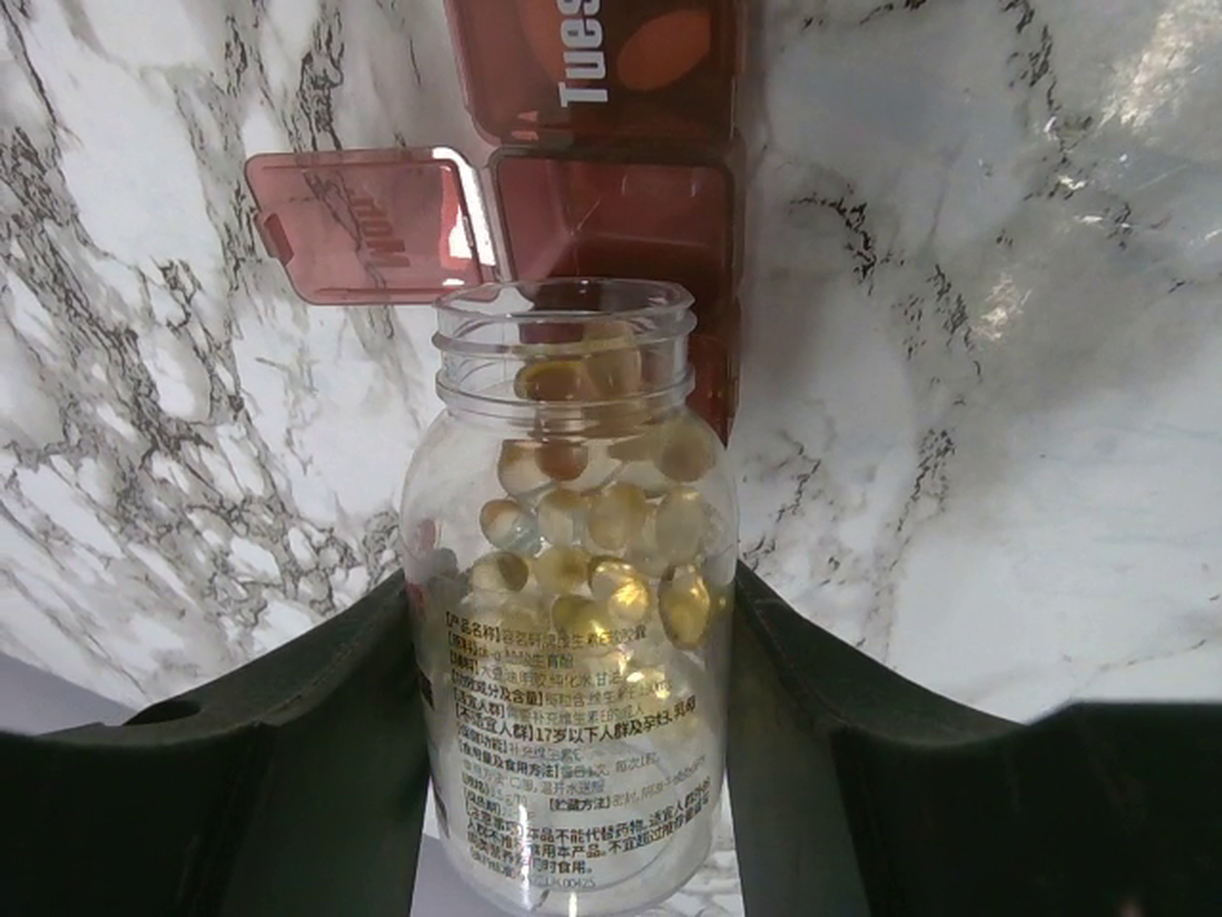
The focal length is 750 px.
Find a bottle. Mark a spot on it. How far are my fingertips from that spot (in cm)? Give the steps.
Where the fingertips would meet: at (584, 562), depth ≈ 14.9 cm
Bottle: at (569, 530), depth ≈ 9.5 cm
Forward = object depth − fingertip depth = 9.5 − 14.9 = -5.4 cm
Right of the fingertips ≈ 0.1 cm
Down from the fingertips ≈ -1.1 cm
Distance = √(forward² + right² + down²) = √((-5.4)² + 0.1² + (-1.1)²) = 5.5 cm
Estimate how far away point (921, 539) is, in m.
0.169
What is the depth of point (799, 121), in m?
0.115
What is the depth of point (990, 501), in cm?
15.5
